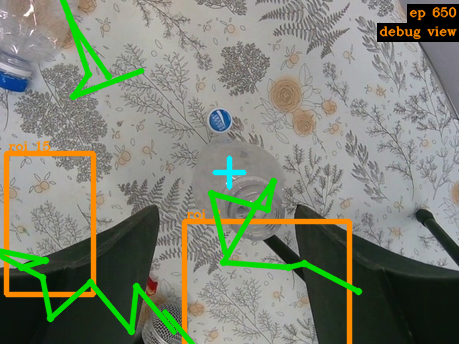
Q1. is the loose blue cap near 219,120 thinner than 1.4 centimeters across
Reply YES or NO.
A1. NO.

